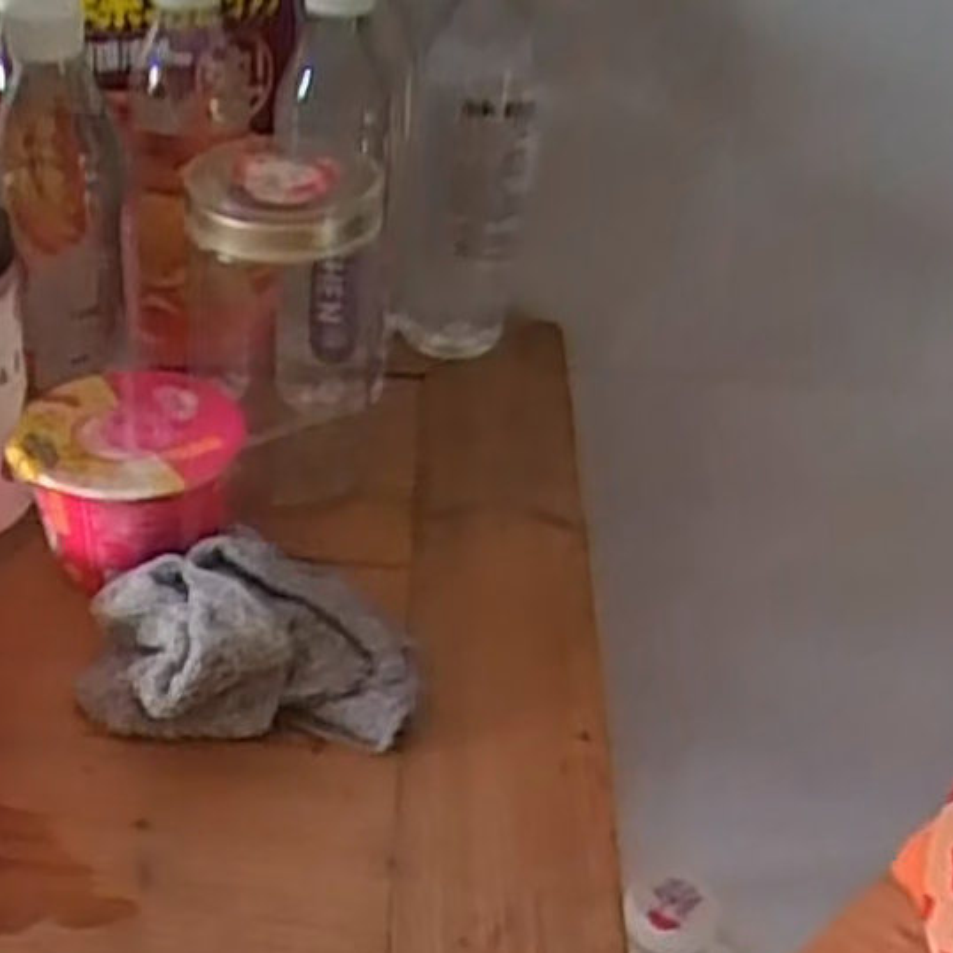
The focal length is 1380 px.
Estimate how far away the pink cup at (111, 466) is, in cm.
61.8
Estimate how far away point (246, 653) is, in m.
0.53
